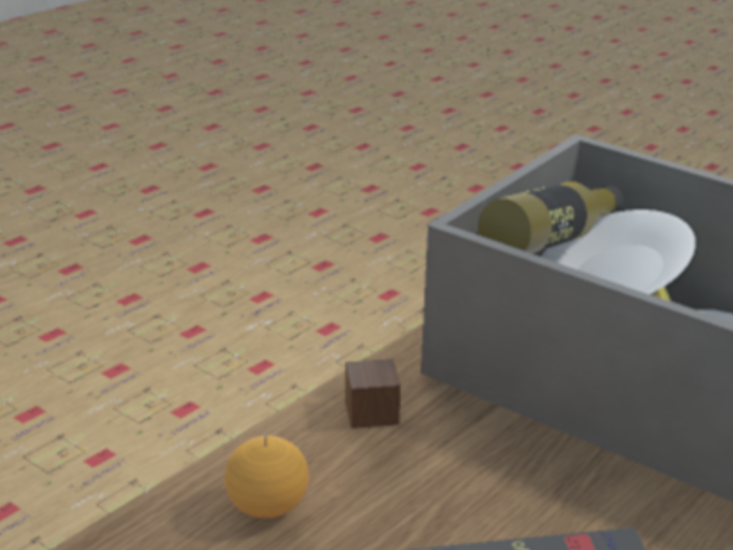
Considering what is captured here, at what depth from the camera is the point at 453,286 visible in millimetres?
1156

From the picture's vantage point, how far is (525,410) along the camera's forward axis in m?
1.160

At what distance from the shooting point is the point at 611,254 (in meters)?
1.278

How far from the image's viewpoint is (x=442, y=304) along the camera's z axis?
1174 millimetres

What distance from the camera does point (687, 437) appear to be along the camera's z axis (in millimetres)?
1054

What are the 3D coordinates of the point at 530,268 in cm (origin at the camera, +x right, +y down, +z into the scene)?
(15.1, -0.6, 109.1)

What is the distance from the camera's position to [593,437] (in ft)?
3.677

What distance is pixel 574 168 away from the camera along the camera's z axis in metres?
1.355

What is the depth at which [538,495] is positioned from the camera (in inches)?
41.60

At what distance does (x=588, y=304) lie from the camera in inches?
42.00
